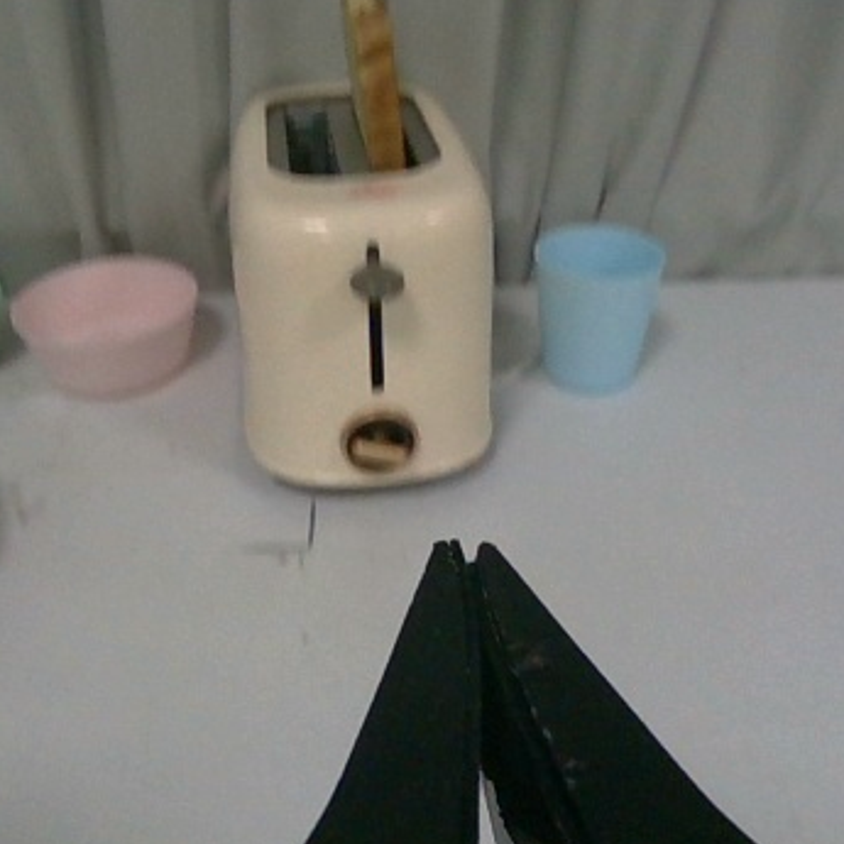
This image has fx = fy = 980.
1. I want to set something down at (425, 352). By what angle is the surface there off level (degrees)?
87 degrees
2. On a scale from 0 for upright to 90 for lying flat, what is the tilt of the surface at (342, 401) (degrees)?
4 degrees
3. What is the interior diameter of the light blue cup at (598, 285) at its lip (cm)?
7.2 cm
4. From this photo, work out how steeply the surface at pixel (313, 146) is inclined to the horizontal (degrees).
3 degrees
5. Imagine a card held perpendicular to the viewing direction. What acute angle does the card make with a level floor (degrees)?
55 degrees
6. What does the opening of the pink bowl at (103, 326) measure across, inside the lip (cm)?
10.9 cm
